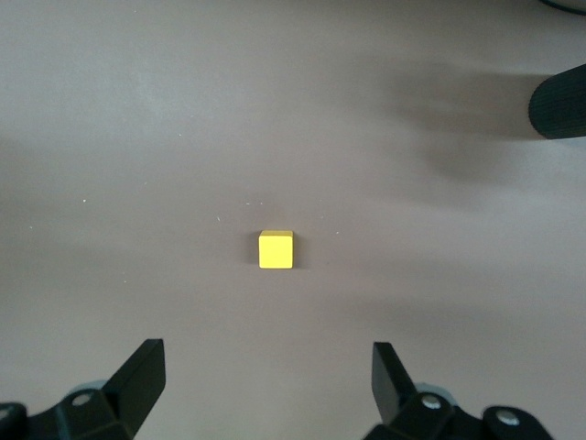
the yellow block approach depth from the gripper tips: 361 millimetres
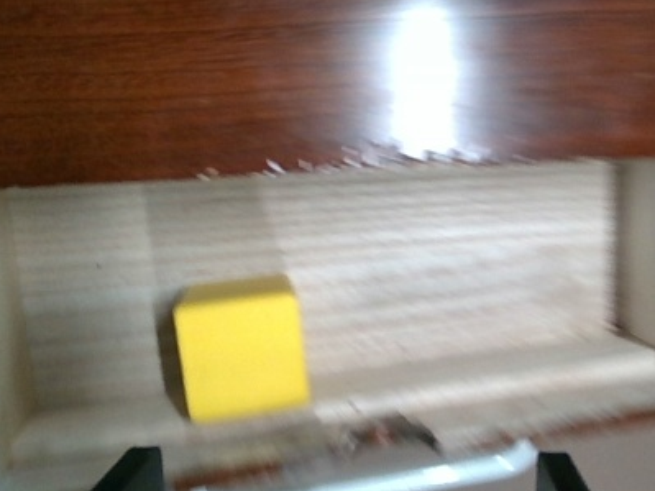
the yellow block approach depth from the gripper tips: 98 millimetres
